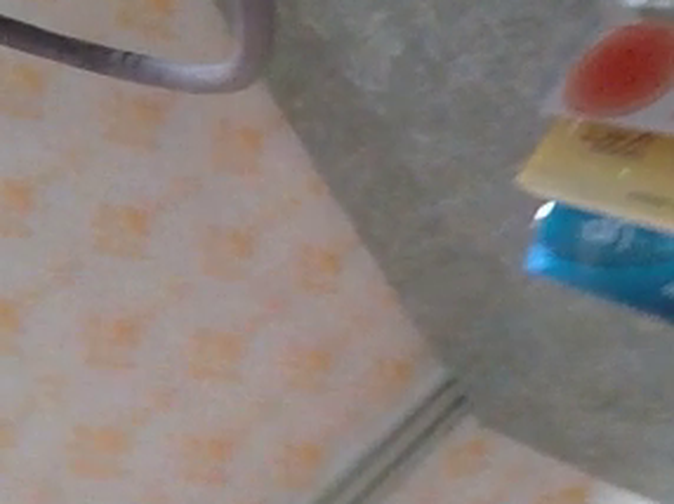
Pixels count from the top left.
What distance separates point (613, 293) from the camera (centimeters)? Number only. 33.3
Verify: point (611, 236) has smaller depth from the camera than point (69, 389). yes
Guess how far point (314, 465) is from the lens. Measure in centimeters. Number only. 91.9
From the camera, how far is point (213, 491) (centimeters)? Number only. 87.4
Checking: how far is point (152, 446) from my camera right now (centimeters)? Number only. 84.3
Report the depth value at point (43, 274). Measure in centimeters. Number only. 78.2
